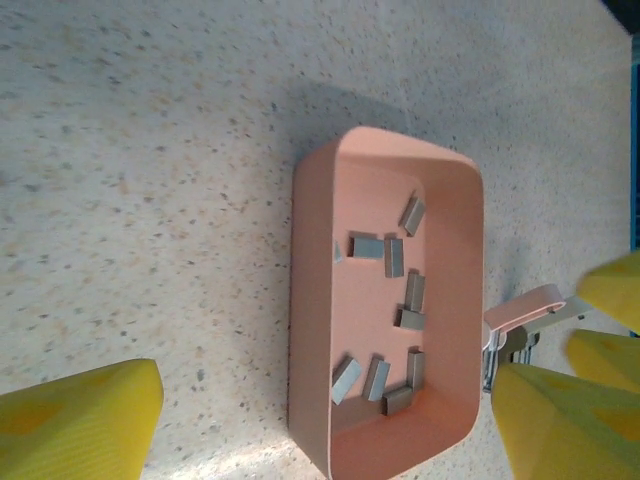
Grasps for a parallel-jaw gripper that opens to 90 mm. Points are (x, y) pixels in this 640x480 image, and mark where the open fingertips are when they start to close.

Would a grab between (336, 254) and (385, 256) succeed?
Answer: No

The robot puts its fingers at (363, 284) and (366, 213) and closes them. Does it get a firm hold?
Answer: Yes

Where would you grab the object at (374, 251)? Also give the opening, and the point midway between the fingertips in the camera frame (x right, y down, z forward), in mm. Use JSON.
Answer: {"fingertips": [[361, 274], [363, 219]], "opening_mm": 35, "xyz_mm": [27, 5, 247]}

